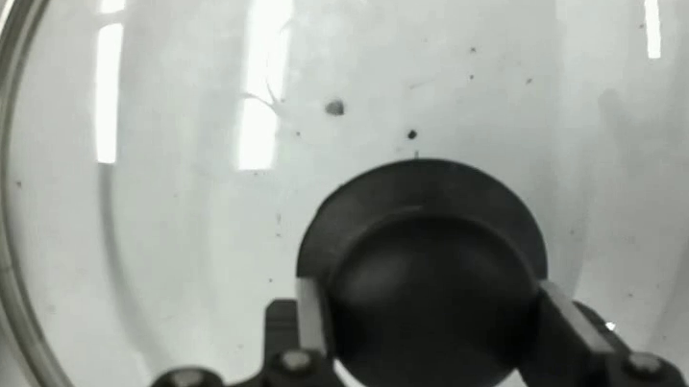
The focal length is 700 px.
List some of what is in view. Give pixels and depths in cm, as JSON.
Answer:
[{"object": "lid", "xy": [193, 216], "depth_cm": 25.4}]

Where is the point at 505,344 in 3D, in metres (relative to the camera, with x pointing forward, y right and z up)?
(0.150, 0.034, -0.032)

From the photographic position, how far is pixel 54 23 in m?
0.244

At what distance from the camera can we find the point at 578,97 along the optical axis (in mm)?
234

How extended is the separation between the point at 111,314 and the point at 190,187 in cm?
6.1

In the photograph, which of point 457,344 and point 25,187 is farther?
point 25,187

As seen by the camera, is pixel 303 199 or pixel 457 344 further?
pixel 303 199

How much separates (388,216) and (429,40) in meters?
0.097

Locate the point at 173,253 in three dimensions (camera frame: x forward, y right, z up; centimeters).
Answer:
(25.7, -6.4, -2.2)

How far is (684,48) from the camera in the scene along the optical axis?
229mm

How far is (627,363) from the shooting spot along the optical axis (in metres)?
0.129

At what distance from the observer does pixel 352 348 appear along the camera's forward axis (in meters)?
0.151

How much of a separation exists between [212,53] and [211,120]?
0.89 inches

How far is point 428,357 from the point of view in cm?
15.0

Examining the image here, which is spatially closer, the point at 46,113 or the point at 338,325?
the point at 338,325

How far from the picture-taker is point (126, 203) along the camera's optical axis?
255 mm

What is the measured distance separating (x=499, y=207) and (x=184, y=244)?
0.133m

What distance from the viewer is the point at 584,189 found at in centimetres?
24.0
